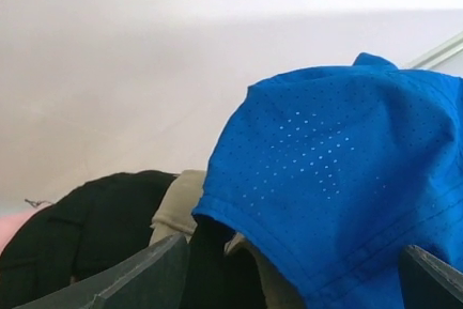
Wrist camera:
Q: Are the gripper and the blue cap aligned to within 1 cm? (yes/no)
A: no
